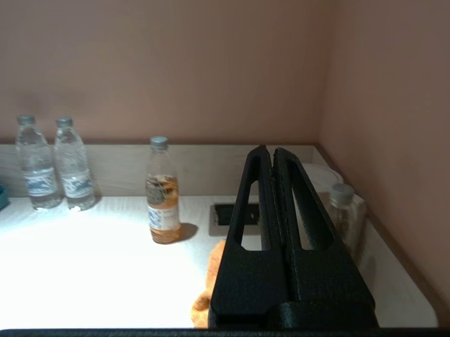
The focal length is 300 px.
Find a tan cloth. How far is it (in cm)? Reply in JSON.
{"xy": [199, 310], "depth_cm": 44.9}
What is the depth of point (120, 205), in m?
0.785
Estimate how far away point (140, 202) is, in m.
0.801
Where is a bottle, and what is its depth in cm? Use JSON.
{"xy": [34, 154], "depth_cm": 69.9}
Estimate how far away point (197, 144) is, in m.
0.781
